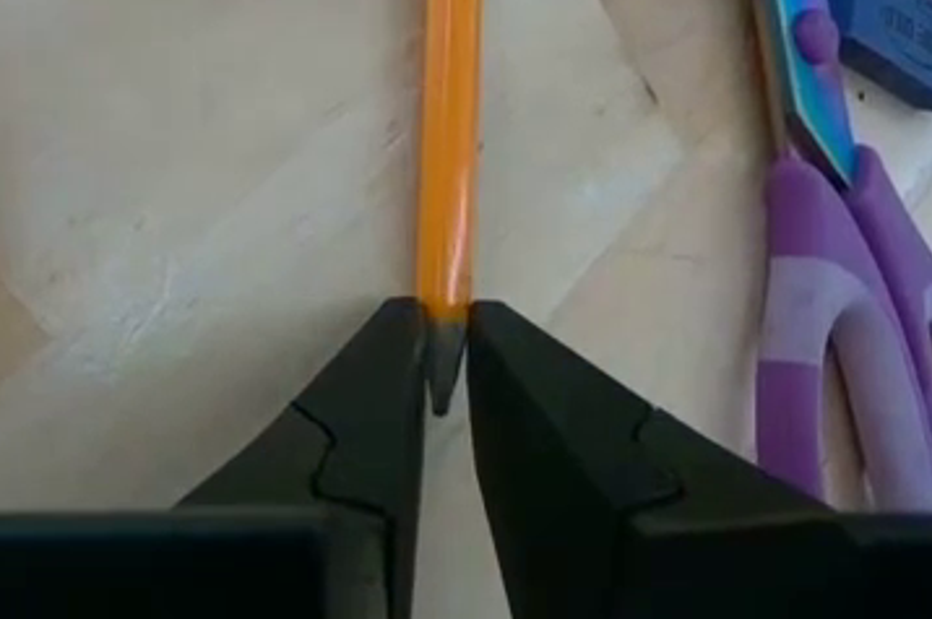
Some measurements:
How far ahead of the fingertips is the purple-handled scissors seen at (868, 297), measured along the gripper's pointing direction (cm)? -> Approximately 3.3 cm.
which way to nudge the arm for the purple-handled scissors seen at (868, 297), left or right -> Right.
